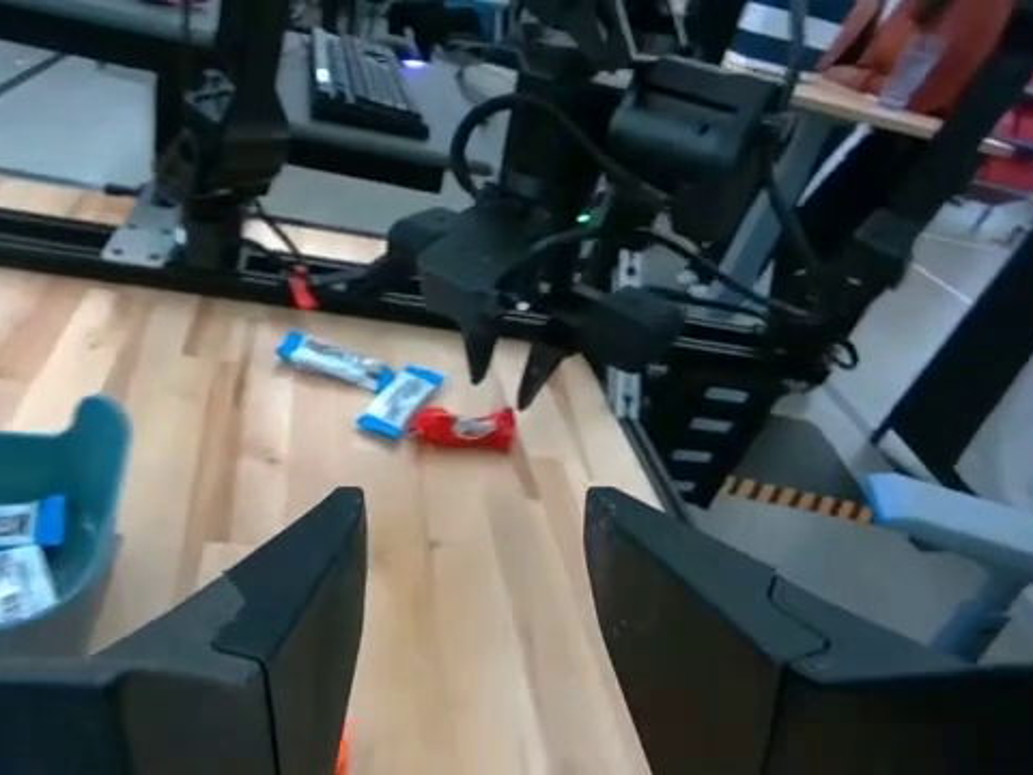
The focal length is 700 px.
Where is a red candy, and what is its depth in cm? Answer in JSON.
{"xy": [444, 429], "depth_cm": 50.4}
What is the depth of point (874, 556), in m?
1.904
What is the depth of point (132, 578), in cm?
36.6
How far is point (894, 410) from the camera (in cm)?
228.2
